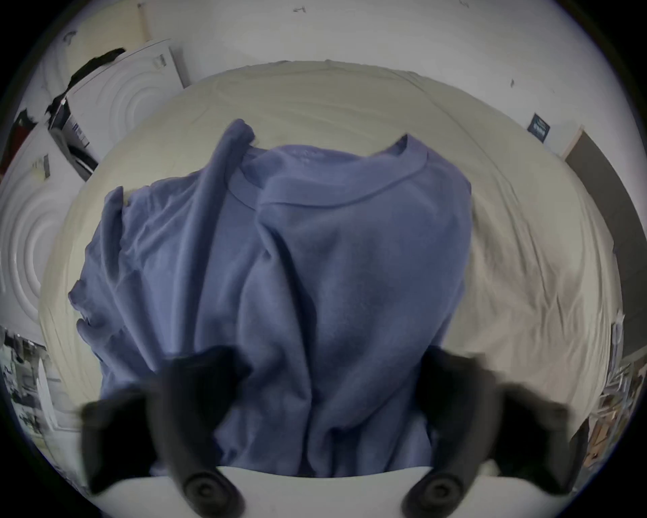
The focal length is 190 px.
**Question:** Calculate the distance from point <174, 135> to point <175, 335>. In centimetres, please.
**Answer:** 30.2 cm

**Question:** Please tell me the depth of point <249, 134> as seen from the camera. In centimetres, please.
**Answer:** 15.8 cm

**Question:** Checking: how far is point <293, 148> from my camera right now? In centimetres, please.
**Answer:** 14.4 cm

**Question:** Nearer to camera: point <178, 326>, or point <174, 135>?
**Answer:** point <178, 326>

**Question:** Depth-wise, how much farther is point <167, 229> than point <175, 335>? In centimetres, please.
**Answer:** 3.3 cm

